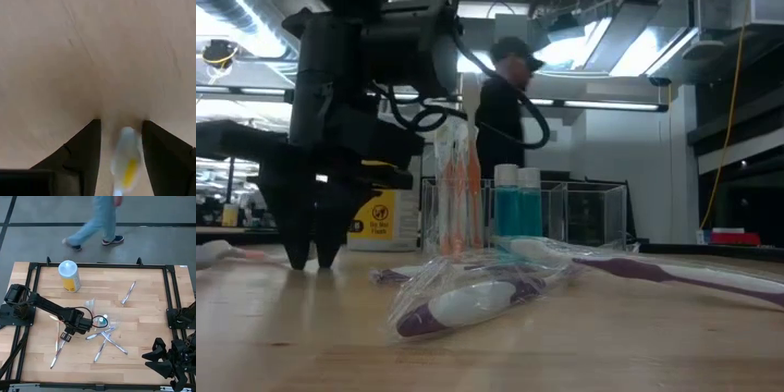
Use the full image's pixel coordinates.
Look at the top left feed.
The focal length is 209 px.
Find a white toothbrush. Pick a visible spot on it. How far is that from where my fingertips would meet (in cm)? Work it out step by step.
Where the fingertips would meet: pixel (120, 129), depth: about 11.0 cm
White toothbrush: pixel (126, 158), depth: about 11.6 cm
Forward = object depth - fingertip depth = 11.6 - 11.0 = 0.6 cm
Right of the fingertips: about 0.4 cm
Down from the fingertips: about 1.8 cm
Total distance = sqrt(forward^2 + right^2 + down^2) = sqrt(0.6^2 + 0.4^2 + 1.8^2) = 1.9 cm
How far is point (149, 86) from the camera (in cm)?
9.9
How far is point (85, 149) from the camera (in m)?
0.071
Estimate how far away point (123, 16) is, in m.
0.087
